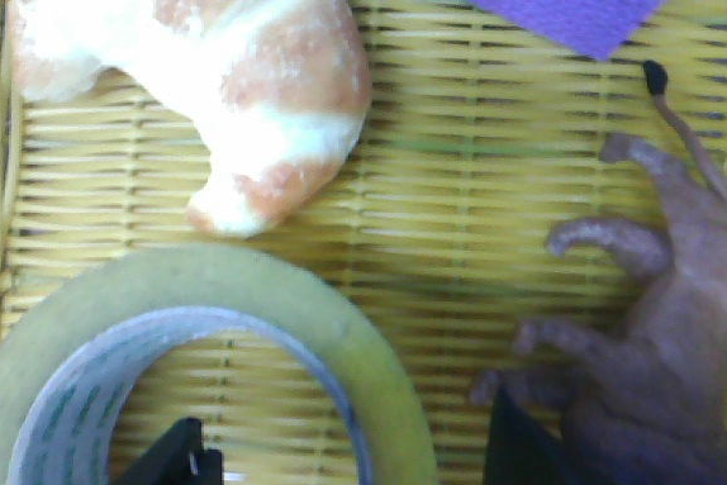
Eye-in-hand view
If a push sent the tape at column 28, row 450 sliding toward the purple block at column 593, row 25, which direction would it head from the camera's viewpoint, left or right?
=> right
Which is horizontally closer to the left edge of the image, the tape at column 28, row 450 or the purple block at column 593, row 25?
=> the tape
